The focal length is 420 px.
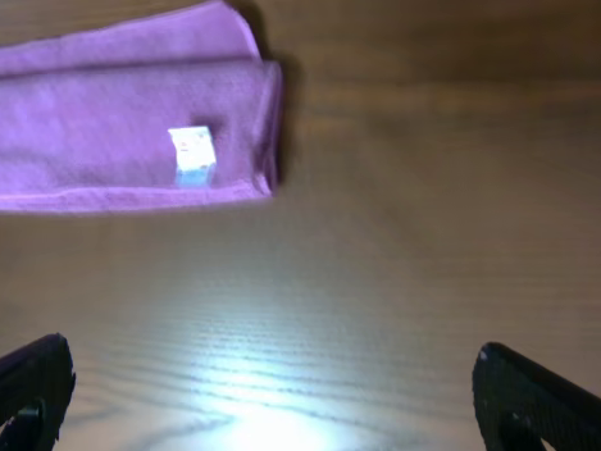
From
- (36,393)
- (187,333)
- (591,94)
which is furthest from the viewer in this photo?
(187,333)

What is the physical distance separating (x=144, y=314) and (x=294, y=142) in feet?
0.488

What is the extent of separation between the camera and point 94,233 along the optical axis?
0.274 m

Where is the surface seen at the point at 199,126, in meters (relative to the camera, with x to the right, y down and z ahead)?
(-0.057, -0.056, 0.229)

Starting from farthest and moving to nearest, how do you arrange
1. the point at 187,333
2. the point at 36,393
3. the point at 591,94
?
the point at 187,333, the point at 591,94, the point at 36,393

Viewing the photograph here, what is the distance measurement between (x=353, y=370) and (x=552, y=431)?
0.179 m

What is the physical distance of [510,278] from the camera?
0.229 meters

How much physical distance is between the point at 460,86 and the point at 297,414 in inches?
8.28

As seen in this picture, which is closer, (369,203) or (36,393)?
(36,393)

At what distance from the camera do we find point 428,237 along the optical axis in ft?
0.775

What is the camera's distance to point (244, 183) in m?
0.218

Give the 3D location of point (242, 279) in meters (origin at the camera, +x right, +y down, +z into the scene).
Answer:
(-0.036, 0.034, 0.256)

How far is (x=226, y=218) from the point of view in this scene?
25.7cm

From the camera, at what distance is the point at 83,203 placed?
25.7 cm

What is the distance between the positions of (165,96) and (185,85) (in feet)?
0.043

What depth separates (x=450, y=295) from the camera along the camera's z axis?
23.5cm

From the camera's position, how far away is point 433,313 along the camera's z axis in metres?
0.237

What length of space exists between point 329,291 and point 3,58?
0.283 metres

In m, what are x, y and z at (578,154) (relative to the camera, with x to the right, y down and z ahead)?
(0.142, -0.037, 0.222)

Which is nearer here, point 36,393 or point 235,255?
point 36,393

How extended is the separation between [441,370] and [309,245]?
0.331 feet

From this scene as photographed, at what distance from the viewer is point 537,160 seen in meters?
0.226

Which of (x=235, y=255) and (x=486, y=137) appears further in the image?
(x=235, y=255)
